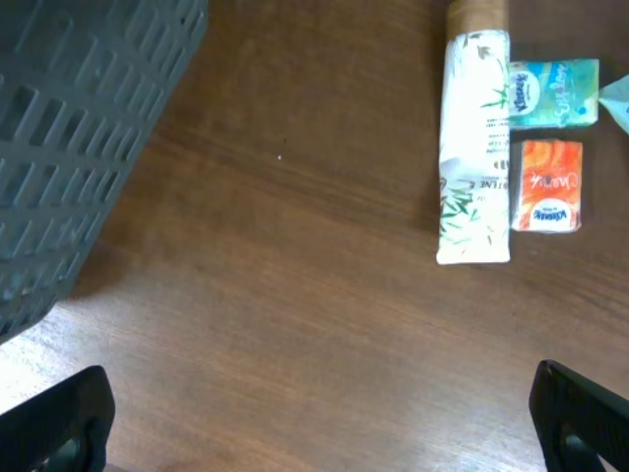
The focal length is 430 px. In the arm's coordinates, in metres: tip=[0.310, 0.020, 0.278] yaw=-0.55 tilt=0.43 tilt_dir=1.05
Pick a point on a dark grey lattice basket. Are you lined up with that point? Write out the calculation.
Dark grey lattice basket: at (42, 78)
Going straight down, the gripper lands at: (328, 266)
Offset right in the picture ≈ -0.135 m
Offset up in the picture ≈ 0.105 m
Picture right, in the arm's axes = (cos(yaw), sin(yaw)) = (cos(-0.55), sin(-0.55)) = (0.853, -0.523)
Picture up, in the arm's axes = (-sin(yaw), cos(yaw)) = (0.523, 0.853)
Move = offset right × picture right + offset up × picture up = -0.135 × (0.853, -0.523) + 0.105 × (0.523, 0.853) = (-0.060, 0.160) m
Target = tip + move = (0.310, 0.020) + (-0.060, 0.160) = (0.250, 0.180) m
Length of the move = √((-0.060)² + 0.160²) = 0.171 m
Lined up (within 0.02 m)? 0.171 ≥ 0.02, so no
